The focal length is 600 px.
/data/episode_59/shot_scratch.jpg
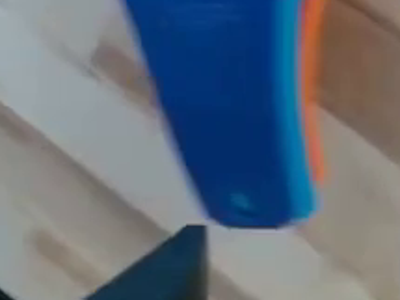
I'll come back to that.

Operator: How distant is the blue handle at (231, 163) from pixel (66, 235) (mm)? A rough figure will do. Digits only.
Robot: 146
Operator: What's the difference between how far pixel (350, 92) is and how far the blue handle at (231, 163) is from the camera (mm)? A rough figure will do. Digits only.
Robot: 46
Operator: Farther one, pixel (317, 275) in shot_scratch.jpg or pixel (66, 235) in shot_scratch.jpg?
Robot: pixel (66, 235) in shot_scratch.jpg
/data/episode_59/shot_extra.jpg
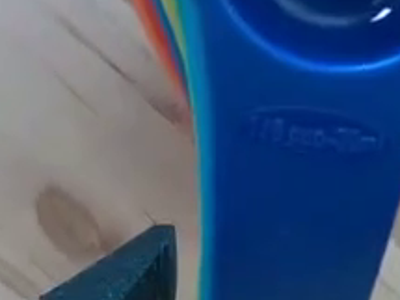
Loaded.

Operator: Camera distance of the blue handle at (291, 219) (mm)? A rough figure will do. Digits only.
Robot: 117
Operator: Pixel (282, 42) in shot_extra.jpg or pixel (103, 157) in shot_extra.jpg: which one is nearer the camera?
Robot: pixel (282, 42) in shot_extra.jpg
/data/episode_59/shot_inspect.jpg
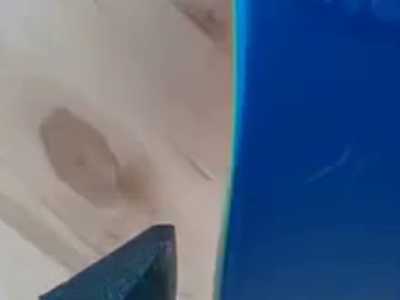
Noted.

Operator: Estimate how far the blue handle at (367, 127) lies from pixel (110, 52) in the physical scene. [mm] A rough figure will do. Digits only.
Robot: 88
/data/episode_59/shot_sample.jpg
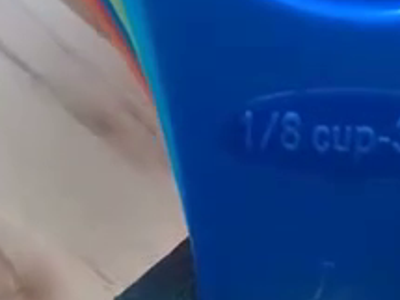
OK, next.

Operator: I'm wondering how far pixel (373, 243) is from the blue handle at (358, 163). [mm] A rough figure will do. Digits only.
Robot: 11
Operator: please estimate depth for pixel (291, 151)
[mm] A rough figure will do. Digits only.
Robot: 65
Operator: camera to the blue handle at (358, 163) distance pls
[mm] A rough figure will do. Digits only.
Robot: 64
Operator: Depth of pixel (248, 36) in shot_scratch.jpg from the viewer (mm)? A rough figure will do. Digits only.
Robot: 147
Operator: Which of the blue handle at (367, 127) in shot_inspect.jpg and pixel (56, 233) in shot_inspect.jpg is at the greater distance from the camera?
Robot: pixel (56, 233) in shot_inspect.jpg
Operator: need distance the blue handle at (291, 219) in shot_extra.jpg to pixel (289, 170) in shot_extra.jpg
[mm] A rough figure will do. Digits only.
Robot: 10
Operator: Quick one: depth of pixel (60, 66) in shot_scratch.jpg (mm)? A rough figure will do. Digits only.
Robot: 258
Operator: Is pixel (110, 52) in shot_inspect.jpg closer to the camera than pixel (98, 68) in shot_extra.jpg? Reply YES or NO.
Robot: YES
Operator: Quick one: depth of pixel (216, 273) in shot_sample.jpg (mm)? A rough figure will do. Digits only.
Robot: 75
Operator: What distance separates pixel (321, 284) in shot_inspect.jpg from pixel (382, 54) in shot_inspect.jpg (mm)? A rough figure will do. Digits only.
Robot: 45
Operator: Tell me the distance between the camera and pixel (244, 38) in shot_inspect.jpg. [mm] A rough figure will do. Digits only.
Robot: 77
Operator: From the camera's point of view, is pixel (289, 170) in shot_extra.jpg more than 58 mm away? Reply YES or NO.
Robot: YES
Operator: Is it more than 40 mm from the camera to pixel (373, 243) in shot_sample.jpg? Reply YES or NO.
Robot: YES
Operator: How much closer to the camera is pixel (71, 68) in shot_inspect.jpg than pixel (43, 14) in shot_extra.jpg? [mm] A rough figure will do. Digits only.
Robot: 31
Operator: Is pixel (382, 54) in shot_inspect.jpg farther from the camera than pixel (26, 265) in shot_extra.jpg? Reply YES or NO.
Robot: NO
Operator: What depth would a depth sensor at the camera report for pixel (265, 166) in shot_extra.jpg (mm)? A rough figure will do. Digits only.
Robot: 114
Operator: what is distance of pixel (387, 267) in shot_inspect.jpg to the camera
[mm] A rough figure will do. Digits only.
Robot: 97
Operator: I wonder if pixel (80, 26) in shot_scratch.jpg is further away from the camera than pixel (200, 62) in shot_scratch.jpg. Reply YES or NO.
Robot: YES
